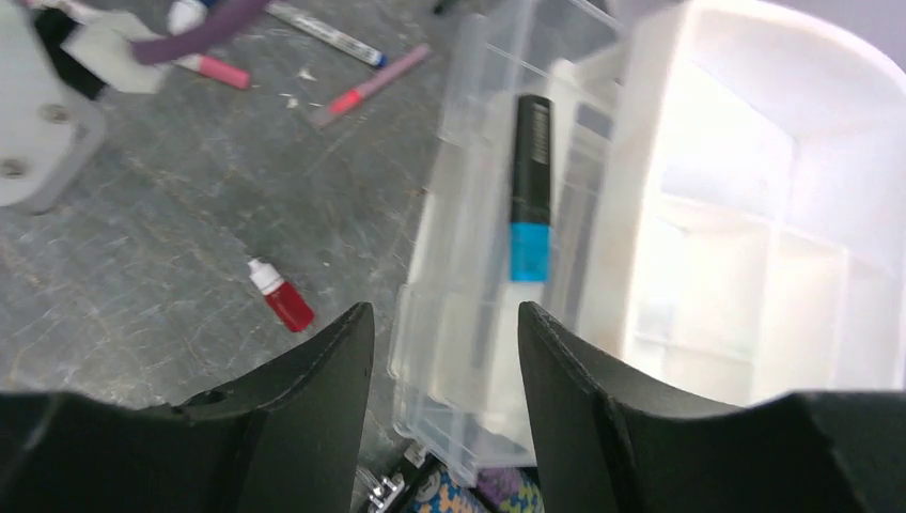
| deeper object, the pink marker at (357,95) vs the white compartment organizer at (731,213) | The pink marker |
| width of the blue-capped marker at (530,200) in scene | 23 mm |
| the blue-capped marker at (530,200) depth value | 255 mm |
| the red bottle at (284,299) z distance from camera | 323 mm |
